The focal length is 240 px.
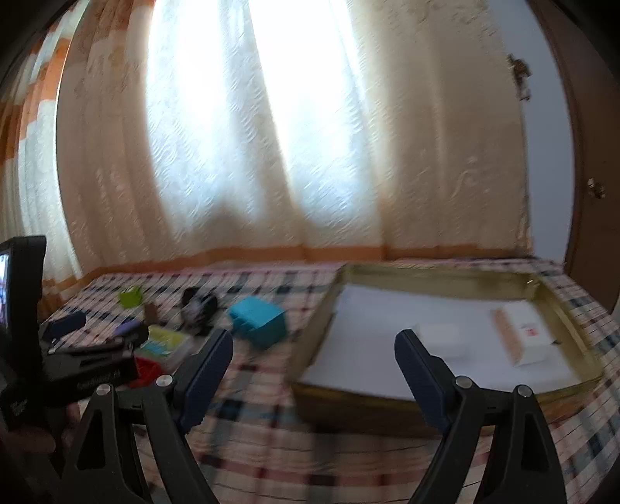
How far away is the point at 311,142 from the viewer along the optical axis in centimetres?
34.2

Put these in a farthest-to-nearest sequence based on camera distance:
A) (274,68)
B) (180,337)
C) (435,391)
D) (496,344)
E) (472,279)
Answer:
(274,68) > (472,279) > (180,337) > (496,344) > (435,391)

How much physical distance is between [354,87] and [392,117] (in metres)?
0.079

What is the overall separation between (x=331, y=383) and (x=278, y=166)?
1.067 feet

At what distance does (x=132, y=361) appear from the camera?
114mm

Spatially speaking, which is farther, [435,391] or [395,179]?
[395,179]

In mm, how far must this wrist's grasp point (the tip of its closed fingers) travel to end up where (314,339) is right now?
94

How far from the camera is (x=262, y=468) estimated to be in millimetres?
122

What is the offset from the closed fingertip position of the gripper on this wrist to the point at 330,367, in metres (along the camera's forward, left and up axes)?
(0.080, -0.015, -0.057)

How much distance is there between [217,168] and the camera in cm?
40.9

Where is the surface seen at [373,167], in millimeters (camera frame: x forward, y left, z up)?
(354, -98, 162)

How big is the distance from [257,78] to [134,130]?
0.278 metres

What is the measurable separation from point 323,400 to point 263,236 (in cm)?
34.0

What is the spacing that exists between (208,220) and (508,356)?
53.7 cm

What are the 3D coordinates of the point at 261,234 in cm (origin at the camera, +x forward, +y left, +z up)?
(42.8, 9.3, 6.0)

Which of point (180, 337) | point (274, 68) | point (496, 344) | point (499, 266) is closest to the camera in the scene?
point (496, 344)

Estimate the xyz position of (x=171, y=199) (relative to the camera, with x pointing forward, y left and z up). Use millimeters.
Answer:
(395, 276, 132)

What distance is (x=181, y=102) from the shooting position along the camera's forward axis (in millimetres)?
319

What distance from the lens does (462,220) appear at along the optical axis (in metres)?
0.370

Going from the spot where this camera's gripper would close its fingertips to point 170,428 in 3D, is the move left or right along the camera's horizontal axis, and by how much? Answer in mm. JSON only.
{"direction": "left", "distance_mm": 41}

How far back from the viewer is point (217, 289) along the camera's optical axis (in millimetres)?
384

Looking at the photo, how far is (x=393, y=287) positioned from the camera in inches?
11.93

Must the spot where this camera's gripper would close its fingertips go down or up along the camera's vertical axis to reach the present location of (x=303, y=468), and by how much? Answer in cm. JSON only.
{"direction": "down", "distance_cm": 10.4}

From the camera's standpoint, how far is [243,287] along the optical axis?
1.262 feet

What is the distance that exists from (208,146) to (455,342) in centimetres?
48.9

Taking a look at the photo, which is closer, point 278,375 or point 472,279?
point 278,375

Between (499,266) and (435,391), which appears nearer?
(435,391)
